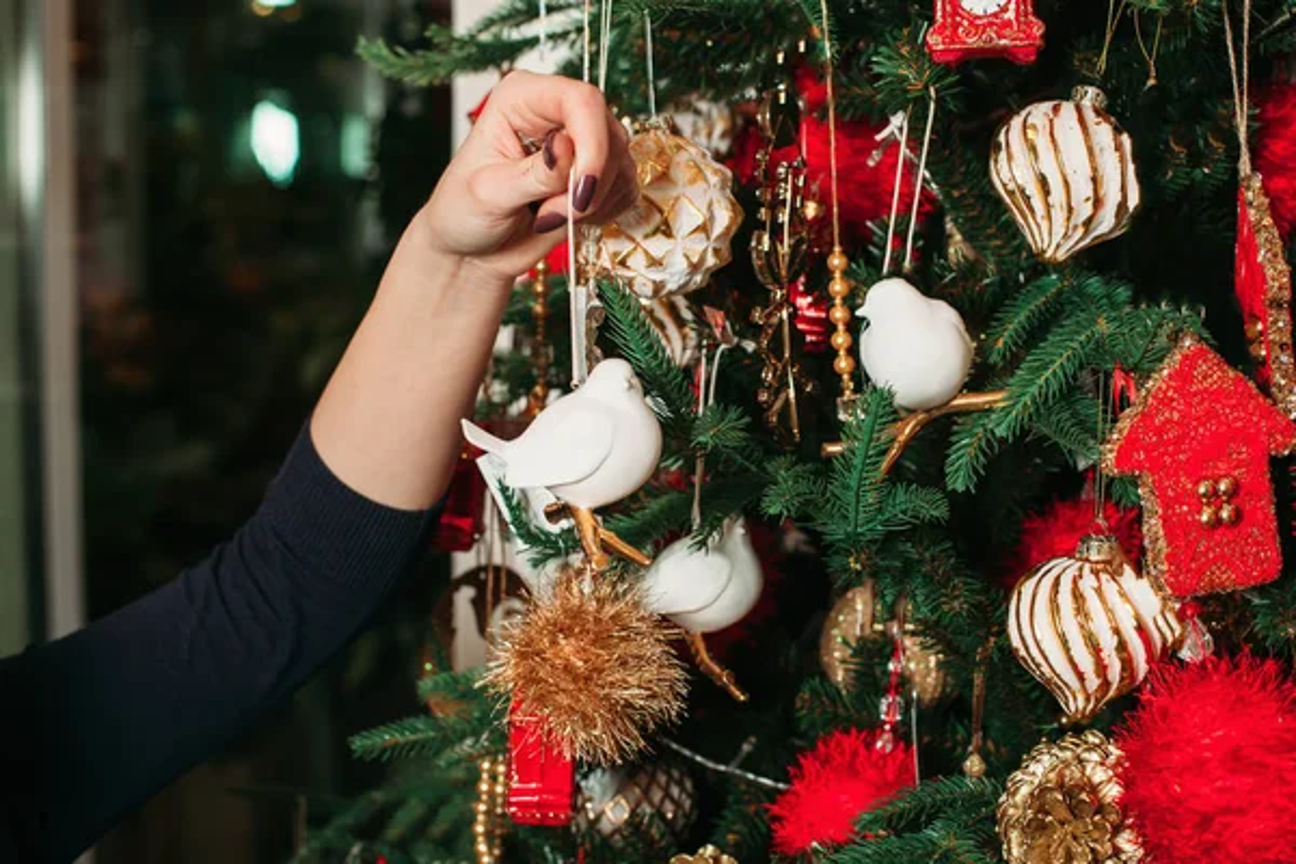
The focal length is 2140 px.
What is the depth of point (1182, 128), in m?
1.141
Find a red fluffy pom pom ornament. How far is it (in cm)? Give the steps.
Position in the image: (837, 789)
Edge pixels: (774, 841), (901, 741)
Size in the image = sqrt((901 - 774)^2 + (841 - 741)^2) = 162 px
Actual size: about 8.9 cm
Distance = focal length * actual size / size in the image = 2140 * 8.9 / 162 = 117.6 cm
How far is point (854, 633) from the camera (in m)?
1.246
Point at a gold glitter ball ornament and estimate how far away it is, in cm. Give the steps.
Position in the image: (592, 668)
Edge pixels: (523, 614), (668, 724)
Size in the image = sqrt((668 - 523)^2 + (724 - 614)^2) = 182 px
Actual size: about 8.9 cm
Distance = focal length * actual size / size in the image = 2140 * 8.9 / 182 = 104.6 cm
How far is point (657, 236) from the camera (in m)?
1.092
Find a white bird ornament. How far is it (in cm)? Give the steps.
Position in the image: (586, 450)
Edge pixels: (551, 491), (640, 385)
Size in the image = sqrt((640 - 551)^2 + (491 - 385)^2) = 138 px
Actual size: about 6.6 cm
Distance = focal length * actual size / size in the image = 2140 * 6.6 / 138 = 102.3 cm
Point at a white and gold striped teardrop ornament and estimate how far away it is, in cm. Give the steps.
Position in the image: (1089, 627)
Edge pixels: (1087, 720), (1091, 538)
Size in the image = sqrt((1091 - 1087)^2 + (720 - 538)^2) = 182 px
Actual size: about 8.9 cm
Distance = focal length * actual size / size in the image = 2140 * 8.9 / 182 = 104.6 cm
